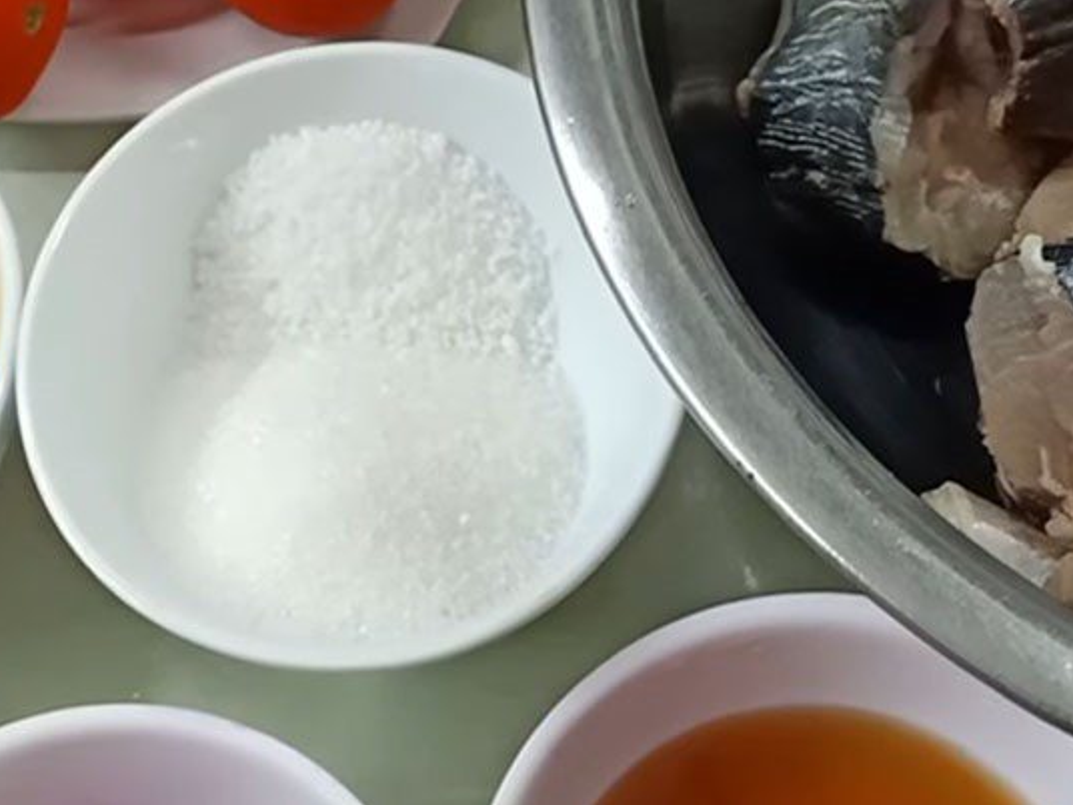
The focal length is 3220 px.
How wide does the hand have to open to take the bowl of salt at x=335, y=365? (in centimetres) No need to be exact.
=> 9
